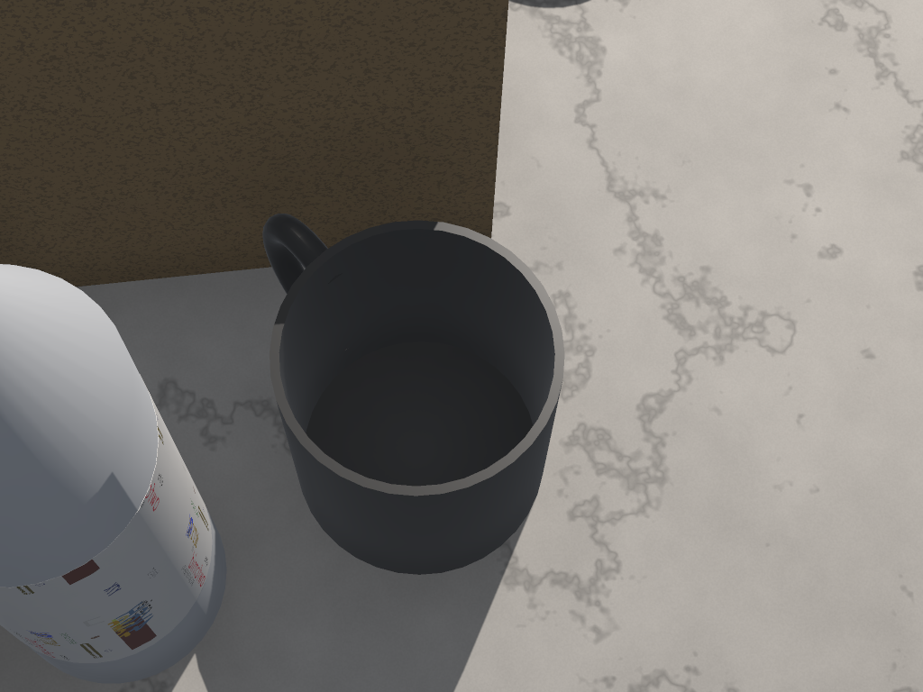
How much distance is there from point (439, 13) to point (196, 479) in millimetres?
208

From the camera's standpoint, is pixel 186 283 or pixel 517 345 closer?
pixel 517 345

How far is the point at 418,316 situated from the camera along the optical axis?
1.890 feet

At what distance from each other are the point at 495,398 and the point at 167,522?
0.555 ft

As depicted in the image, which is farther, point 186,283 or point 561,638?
point 186,283

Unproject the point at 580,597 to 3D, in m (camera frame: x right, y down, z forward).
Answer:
(0.042, 0.090, 0.568)

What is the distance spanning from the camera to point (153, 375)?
59.7 centimetres

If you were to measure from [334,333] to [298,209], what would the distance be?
48 millimetres

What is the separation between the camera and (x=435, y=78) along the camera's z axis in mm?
498

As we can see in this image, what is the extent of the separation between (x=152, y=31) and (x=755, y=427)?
268 mm

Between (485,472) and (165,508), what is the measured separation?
0.095 m

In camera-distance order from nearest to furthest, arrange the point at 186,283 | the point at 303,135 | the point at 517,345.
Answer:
the point at 303,135
the point at 517,345
the point at 186,283

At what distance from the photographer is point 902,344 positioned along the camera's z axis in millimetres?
606

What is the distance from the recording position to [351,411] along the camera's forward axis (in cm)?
58.9

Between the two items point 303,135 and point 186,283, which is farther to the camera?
point 186,283

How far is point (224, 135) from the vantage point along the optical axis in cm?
51.6

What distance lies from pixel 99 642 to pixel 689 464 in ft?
0.729

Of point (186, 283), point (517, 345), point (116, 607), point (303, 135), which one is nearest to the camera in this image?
point (116, 607)

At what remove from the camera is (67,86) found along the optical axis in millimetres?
478

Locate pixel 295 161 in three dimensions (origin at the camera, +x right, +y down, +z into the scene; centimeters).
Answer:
(-5.6, -6.2, 53.8)

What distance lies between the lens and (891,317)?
0.610m

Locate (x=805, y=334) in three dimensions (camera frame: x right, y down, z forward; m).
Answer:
(0.130, -0.004, 0.606)

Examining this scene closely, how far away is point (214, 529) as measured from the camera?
0.547 m
